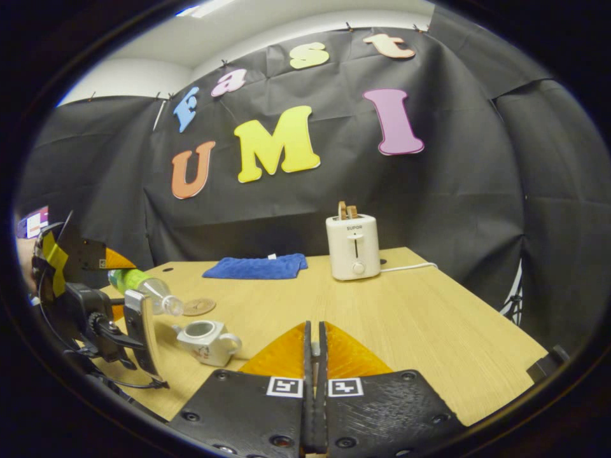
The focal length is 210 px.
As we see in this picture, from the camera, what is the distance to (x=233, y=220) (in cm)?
91.1

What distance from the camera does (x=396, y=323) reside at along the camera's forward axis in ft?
0.90

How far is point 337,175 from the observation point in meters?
0.74

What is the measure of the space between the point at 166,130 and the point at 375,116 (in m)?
1.45

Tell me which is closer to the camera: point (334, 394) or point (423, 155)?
point (334, 394)

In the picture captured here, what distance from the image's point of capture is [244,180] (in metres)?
0.89

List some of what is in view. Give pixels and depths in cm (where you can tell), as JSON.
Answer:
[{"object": "tilted water bottle", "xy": [146, 286]}, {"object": "teapot", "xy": [207, 340], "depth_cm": 19.6}, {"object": "toaster", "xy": [353, 247], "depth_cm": 49.7}, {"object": "coaster", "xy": [199, 306], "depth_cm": 41.1}]

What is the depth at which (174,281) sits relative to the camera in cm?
64.2

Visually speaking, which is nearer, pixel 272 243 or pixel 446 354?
pixel 446 354

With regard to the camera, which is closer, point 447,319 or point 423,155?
point 447,319

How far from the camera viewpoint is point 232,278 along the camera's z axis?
632mm

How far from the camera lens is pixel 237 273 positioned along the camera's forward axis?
2.145 feet

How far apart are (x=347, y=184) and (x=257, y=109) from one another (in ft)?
2.04

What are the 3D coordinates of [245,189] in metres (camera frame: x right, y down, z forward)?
(-0.260, -0.200, 0.885)

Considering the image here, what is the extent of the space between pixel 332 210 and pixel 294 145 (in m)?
0.33

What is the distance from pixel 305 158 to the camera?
0.78 m

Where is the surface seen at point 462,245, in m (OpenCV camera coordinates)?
(0.579, 0.051, 0.616)

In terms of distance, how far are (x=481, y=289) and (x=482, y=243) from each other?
21.6 centimetres
